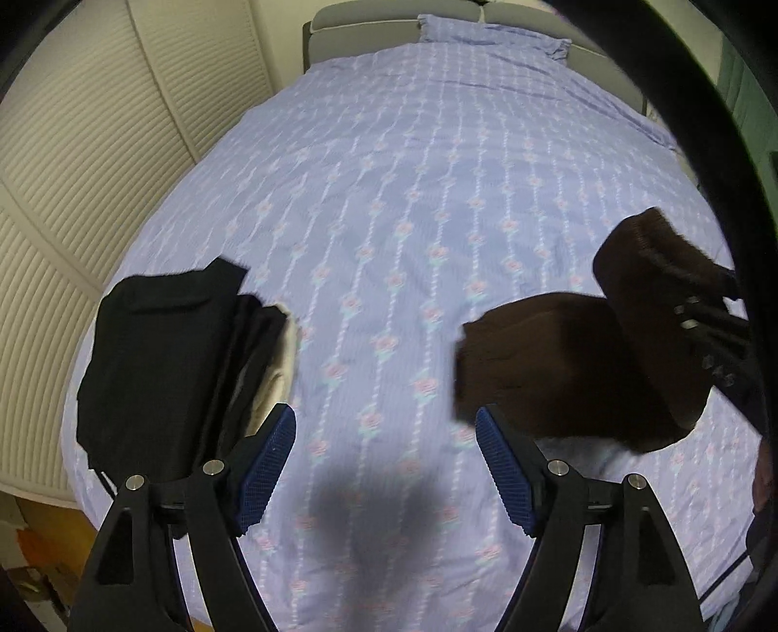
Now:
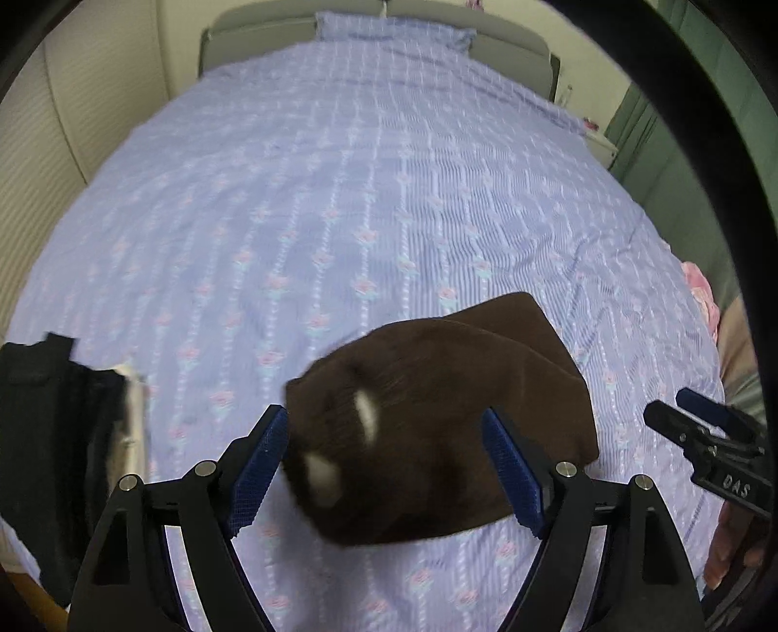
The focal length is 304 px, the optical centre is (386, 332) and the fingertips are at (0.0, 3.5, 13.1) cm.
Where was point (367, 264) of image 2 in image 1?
[513, 247]
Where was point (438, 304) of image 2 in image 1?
[570, 287]
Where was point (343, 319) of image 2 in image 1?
[497, 288]
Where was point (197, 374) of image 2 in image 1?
[359, 321]
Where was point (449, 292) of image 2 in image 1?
[576, 279]
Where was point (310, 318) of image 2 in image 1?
[469, 285]
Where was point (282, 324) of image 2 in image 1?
[444, 287]
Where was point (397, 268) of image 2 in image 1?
[537, 254]
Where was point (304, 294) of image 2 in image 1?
[462, 265]
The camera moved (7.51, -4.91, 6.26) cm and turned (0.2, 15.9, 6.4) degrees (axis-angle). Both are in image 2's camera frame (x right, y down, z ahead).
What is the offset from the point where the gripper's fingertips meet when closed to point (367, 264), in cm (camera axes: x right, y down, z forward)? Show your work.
In image 1: (513, 247)
Lens distortion: too large to triangulate
Depth ~ 36.9 cm
Right of the camera = (x - centre x) * depth / focal length = (367 - 386) * 36.9 / 304 = -2.3 cm
Down from the camera = (y - centre y) * depth / focal length = (264 - 332) * 36.9 / 304 = -8.3 cm
From the fingertips = (right, down, depth) - fingertips = (-2.3, -8.3, 36.9) - (0.0, 3.5, 13.1) = (-2.3, -11.8, 23.8) cm
Between the fingers? no
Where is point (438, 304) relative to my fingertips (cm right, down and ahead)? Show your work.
In image 1: (570, 287)
Lens distortion: too large to triangulate
Depth ~ 35.5 cm
Right of the camera = (x - centre x) * depth / focal length = (438 - 386) * 35.5 / 304 = 6.1 cm
Down from the camera = (y - centre y) * depth / focal length = (304 - 332) * 35.5 / 304 = -3.3 cm
From the fingertips = (right, down, depth) - fingertips = (6.1, -3.3, 35.5) - (0.0, 3.5, 13.1) = (6.1, -6.8, 22.4) cm
Between the fingers? no
